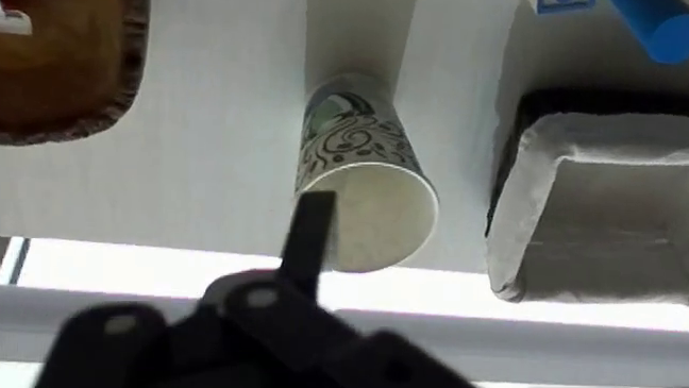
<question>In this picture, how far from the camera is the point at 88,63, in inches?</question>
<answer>18.0</answer>
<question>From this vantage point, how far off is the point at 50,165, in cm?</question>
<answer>54.9</answer>
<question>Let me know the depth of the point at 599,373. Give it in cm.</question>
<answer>71.1</answer>
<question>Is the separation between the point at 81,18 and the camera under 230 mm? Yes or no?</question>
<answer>no</answer>
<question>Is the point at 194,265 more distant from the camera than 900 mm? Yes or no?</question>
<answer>no</answer>
